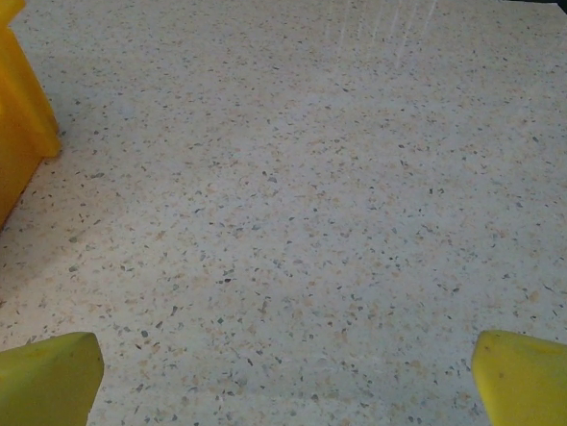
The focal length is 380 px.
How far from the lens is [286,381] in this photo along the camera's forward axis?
155mm

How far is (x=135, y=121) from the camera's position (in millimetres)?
246

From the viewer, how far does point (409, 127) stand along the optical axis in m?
0.260

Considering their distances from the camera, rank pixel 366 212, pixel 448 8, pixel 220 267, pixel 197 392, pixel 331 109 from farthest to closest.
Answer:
pixel 448 8 > pixel 331 109 > pixel 366 212 > pixel 220 267 > pixel 197 392

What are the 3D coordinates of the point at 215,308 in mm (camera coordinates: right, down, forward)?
(-31, 44, 172)

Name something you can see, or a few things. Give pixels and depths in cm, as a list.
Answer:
- yellow bin (5, 141): 18.2 cm

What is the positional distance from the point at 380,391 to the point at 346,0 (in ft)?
1.197

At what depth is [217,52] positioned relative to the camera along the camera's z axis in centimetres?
30.4

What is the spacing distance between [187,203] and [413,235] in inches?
4.91

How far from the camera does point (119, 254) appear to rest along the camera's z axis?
0.186 m

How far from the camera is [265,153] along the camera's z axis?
0.236m

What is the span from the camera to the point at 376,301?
0.179 metres

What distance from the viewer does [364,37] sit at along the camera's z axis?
33.4 centimetres

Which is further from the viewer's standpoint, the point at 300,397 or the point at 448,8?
the point at 448,8

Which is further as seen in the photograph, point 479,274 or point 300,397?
point 479,274

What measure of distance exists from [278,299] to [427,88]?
21.1 cm

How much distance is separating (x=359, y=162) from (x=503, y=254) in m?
0.095

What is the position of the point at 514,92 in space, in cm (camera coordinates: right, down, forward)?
(18.2, -9.5, 29.6)
